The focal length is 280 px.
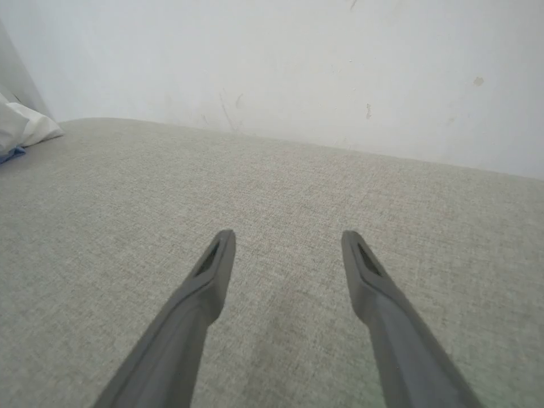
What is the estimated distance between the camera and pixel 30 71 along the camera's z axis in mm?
853

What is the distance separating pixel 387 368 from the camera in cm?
8.1

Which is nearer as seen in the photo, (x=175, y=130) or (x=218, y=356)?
(x=218, y=356)

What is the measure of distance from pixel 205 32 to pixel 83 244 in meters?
0.412

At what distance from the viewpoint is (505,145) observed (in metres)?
0.317

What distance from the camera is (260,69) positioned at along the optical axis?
1.454ft

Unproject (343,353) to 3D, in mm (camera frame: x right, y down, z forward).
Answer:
(27, 58, 105)

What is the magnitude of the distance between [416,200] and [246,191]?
14.9cm

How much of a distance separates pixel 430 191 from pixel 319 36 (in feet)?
0.835

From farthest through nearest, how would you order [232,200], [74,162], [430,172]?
[74,162]
[430,172]
[232,200]

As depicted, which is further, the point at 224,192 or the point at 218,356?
the point at 224,192

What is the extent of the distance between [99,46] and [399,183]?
0.698 m

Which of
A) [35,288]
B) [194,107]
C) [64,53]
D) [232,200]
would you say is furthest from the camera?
[64,53]

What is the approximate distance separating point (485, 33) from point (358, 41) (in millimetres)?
138

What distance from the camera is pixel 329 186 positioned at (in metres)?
0.217

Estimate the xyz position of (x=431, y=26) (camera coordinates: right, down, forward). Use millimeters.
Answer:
(177, -198, 293)

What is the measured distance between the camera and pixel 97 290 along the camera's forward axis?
147 mm

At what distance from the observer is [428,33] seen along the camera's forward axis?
11.73 inches

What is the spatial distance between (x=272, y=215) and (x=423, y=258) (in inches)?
4.12

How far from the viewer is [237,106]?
1.682 ft

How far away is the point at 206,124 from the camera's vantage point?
1.911 feet

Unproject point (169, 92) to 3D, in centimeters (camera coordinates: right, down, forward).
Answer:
(-21.2, -23.1, 58.6)

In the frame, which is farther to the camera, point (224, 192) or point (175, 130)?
point (175, 130)
